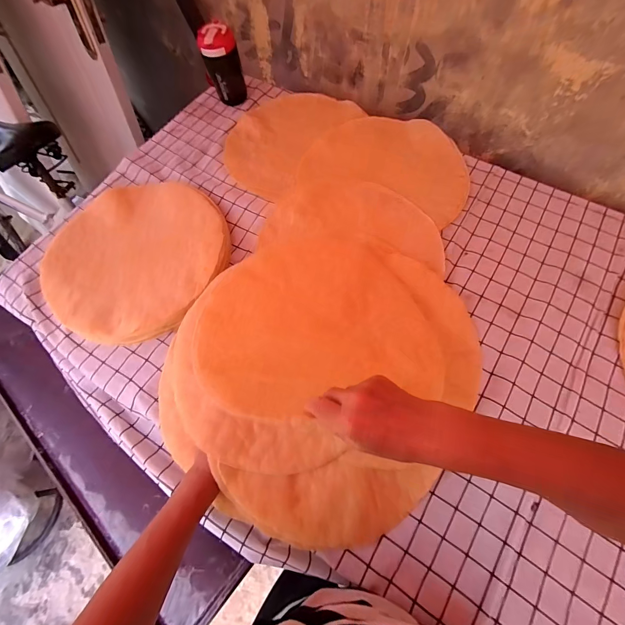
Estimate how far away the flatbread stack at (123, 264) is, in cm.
62.0
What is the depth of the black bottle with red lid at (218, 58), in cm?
75.2
